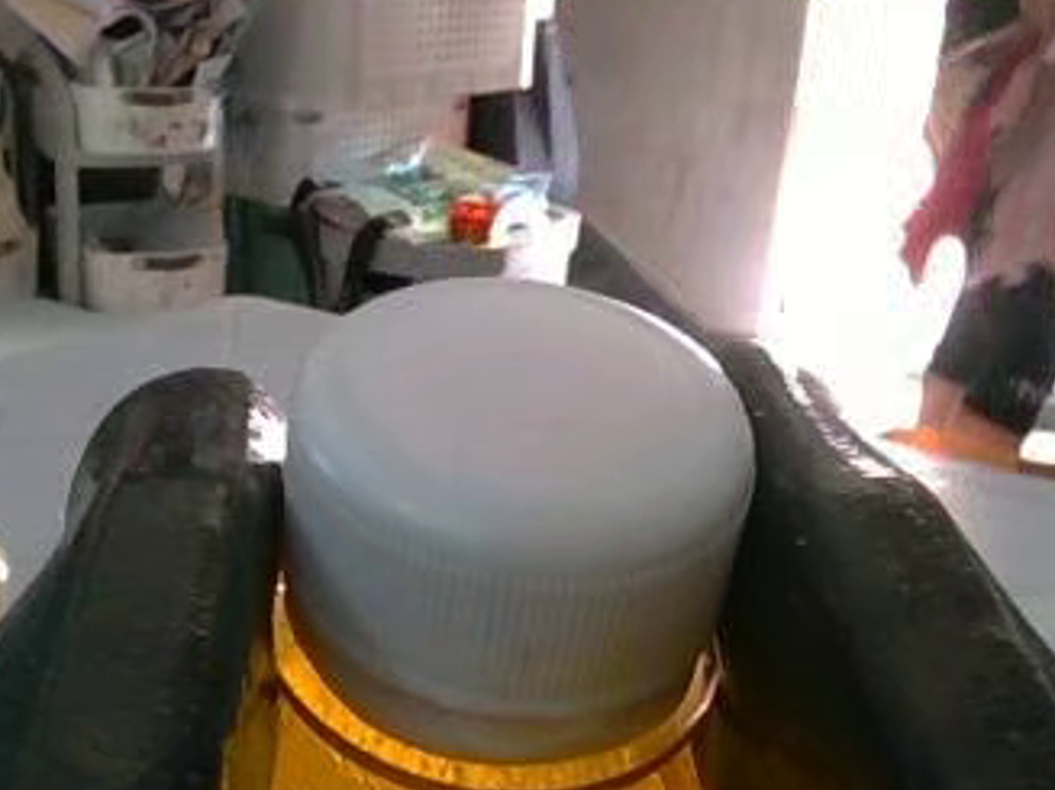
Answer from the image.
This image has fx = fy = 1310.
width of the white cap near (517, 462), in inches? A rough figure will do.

around 1 in

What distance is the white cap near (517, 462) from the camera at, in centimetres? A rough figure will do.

around 7 cm

